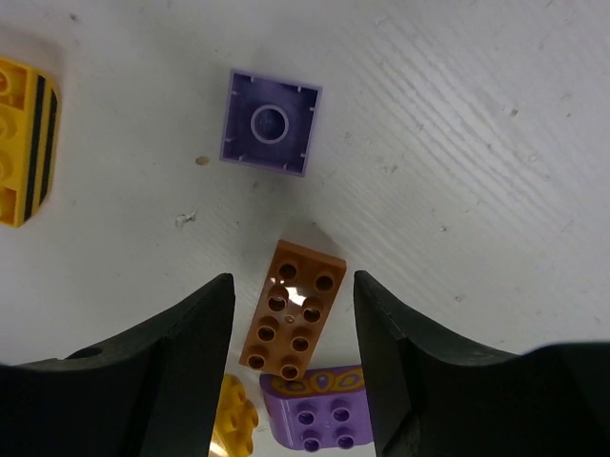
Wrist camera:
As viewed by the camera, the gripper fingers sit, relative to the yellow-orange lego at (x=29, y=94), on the right.
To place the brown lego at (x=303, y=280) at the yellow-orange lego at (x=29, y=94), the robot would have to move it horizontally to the left in the image.
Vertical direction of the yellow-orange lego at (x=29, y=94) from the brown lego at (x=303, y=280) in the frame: up
